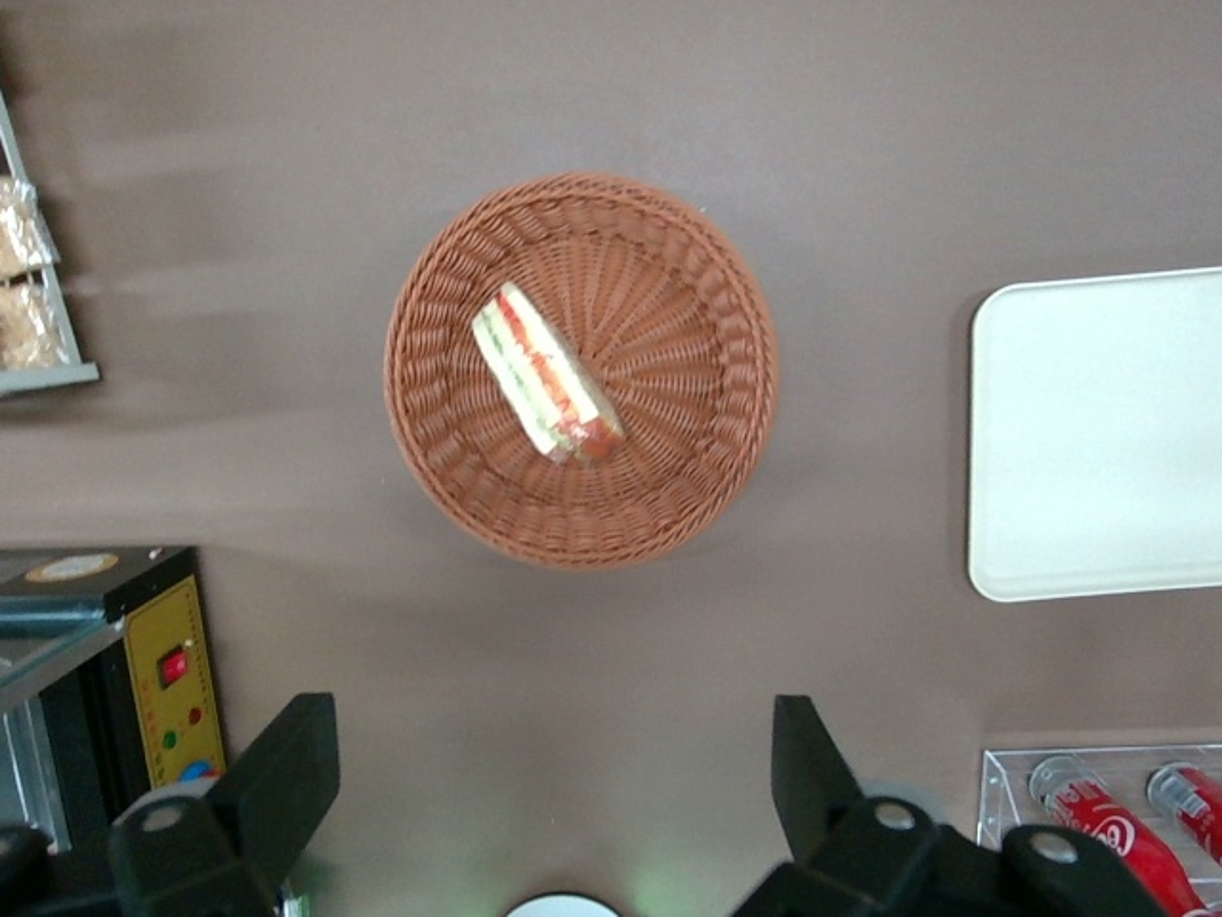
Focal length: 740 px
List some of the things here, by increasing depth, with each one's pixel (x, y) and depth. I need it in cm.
1. packaged bread: [562, 411]; 49.0 cm
2. black and yellow machine: [107, 694]; 53.2 cm
3. packaged bread: [31, 337]; 57.5 cm
4. brown wicker basket: [663, 310]; 57.8 cm
5. white round object: [67, 568]; 58.5 cm
6. gray metal rack: [77, 371]; 58.7 cm
7. white tray: [1096, 455]; 60.9 cm
8. red soda bottle: [1068, 789]; 63.9 cm

